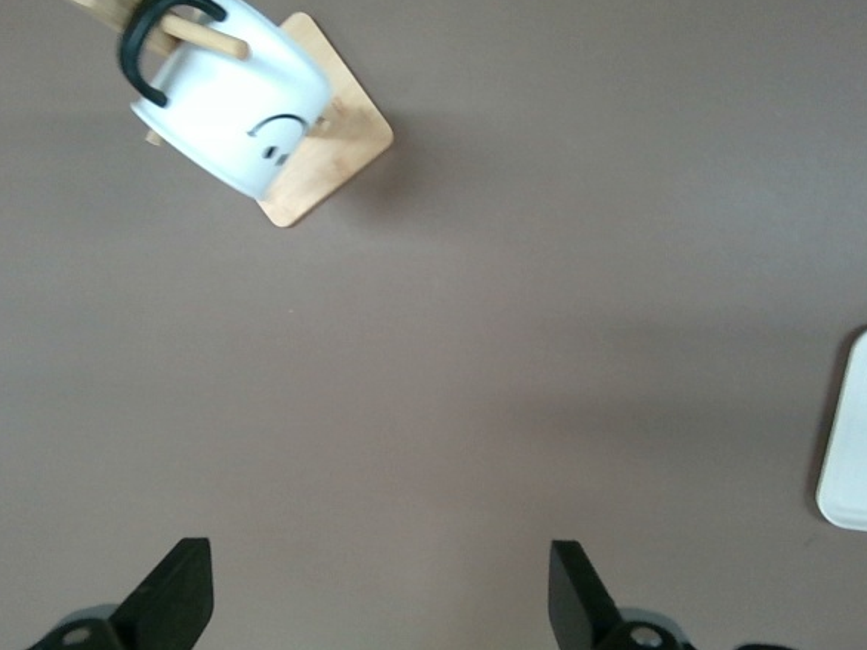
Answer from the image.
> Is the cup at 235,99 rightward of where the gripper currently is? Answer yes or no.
no
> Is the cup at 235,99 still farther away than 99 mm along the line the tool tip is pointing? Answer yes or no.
yes
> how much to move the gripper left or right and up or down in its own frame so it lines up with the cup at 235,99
left by 94 mm, then up by 192 mm
